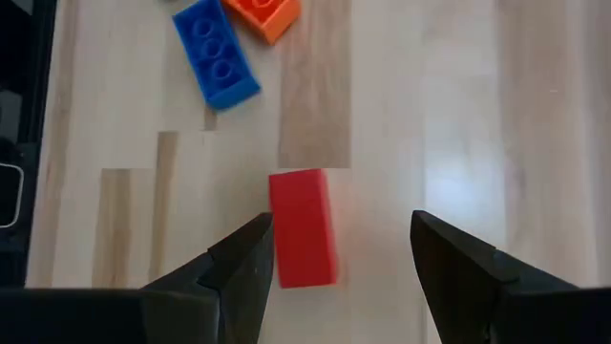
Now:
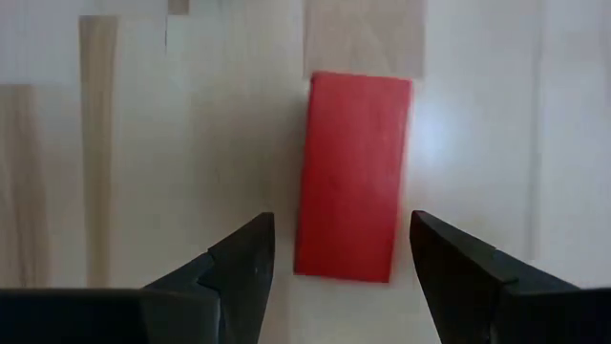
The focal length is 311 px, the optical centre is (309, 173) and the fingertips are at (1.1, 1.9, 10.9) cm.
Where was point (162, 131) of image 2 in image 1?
[197, 201]
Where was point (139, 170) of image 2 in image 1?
[183, 224]
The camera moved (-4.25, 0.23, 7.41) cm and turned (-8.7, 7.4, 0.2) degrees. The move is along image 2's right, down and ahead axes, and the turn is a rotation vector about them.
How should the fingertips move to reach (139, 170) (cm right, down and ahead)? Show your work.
In image 1: (183, 224)
Lens distortion: small
Without the rotation = (183, 224) rotated by (8.7, -7.4, -0.2) degrees = (136, 178)
Disparity in y = 178 - 170 = 8 px, too small to triangulate
Depth by eye ~ 12.1 cm
Right of the camera = (x - centre x) * depth / focal length = (139 - 309) * 12.1 / 311 = -6.6 cm
Down from the camera = (y - centre y) * depth / focal length = (170 - 173) * 12.1 / 311 = -0.1 cm
From the fingertips = (right, down, depth) - fingertips = (-6.6, -0.1, 12.1) - (1.1, 1.9, 10.9) = (-7.7, -2.0, 1.2) cm
Would the fingertips close on that exact spot? no
